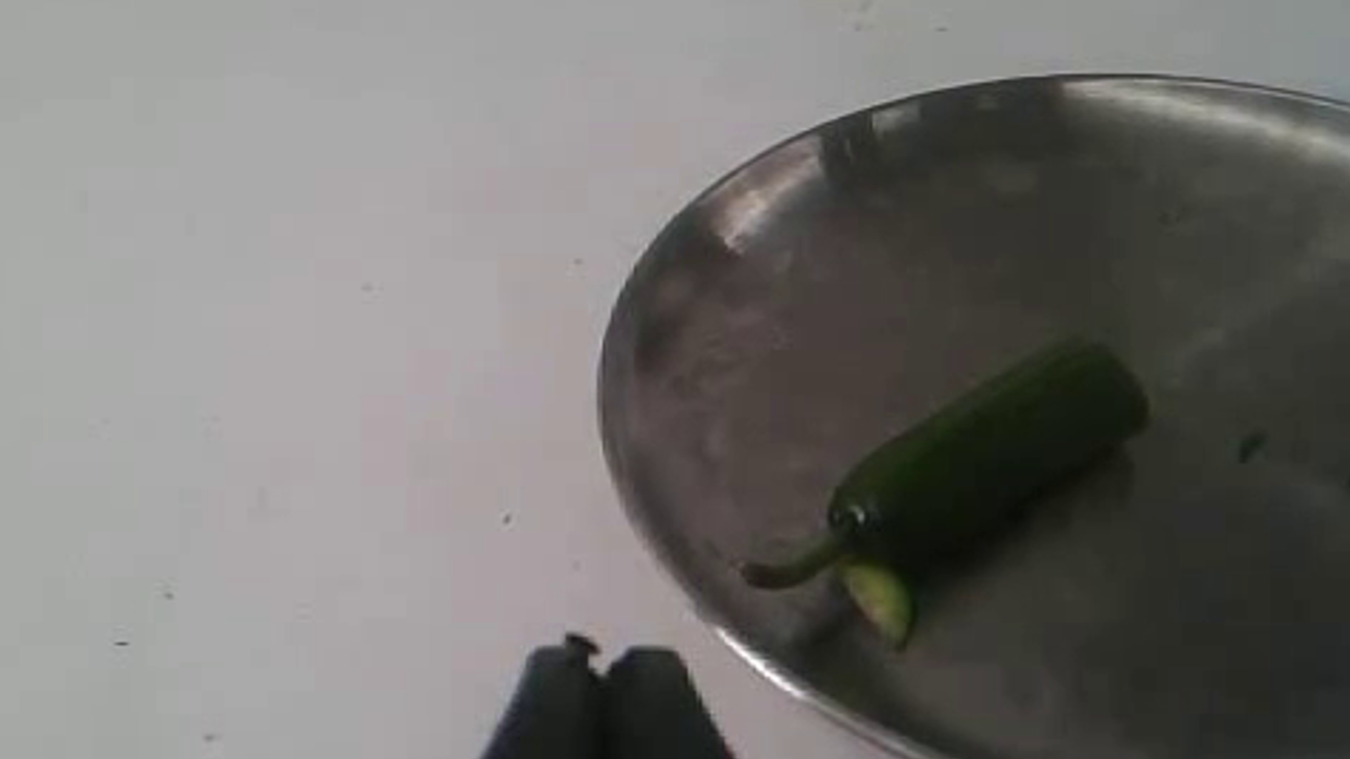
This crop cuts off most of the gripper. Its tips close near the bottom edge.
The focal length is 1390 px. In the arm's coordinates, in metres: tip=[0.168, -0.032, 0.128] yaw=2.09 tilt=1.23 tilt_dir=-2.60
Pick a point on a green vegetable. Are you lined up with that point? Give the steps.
Green vegetable: at (950, 481)
Spot straight below the gripper: below the picture
Gap right in the picture ≈ 0.068 m
Gap up in the picture ≈ 0.144 m
Picture right, in the arm's axes = (cos(yaw), sin(yaw)) = (cos(2.09), sin(2.09)) = (-0.496, 0.868)
Picture up, in the arm's axes = (-sin(yaw), cos(yaw)) = (-0.868, -0.496)
Move = gap right × picture right + gap up × picture up = 0.068 × (-0.496, 0.868) + 0.144 × (-0.868, -0.496) = (-0.159, -0.012) m
New position = tip + move = (0.168, -0.032) + (-0.159, -0.012) = (0.009, -0.044) m
Distance to move = √((-0.159)² + (-0.012)²) = 0.159 m
Lined up (within 0.02 m)? 0.159 ≥ 0.02, so no
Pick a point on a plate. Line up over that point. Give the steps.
Plate: at (1229, 641)
Spot straight below the gripper: below the picture
Gap right in the picture ≈ 0.119 m
Gap up in the picture ≈ 0.111 m
Picture right, in the arm's axes = (cos(yaw), sin(yaw)) = (cos(2.09), sin(2.09)) = (-0.496, 0.868)
Picture up, in the arm's axes = (-sin(yaw), cos(yaw)) = (-0.868, -0.496)
Move = gap right × picture right + gap up × picture up = 0.119 × (-0.496, 0.868) + 0.111 × (-0.868, -0.496) = (-0.155, 0.048) m
New position = tip + move = (0.168, -0.032) + (-0.155, 0.048) = (0.013, 0.016) m
Distance to move = √((-0.155)² + 0.048²) = 0.162 m
Lined up before the move (within 0.02 m)? 0.162 ≥ 0.02, so no
